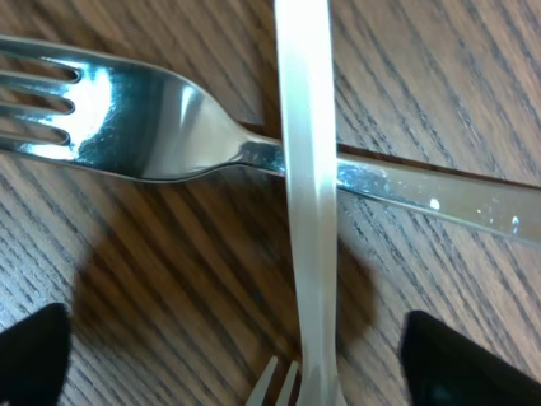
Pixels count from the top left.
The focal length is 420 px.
What translation of the gripper, in its own frame, lands the fingertips on the metal fork near <148, 130>? Answer in a sentence.

0.019 metres left, 0.041 metres up and 0.016 metres forward to get there.

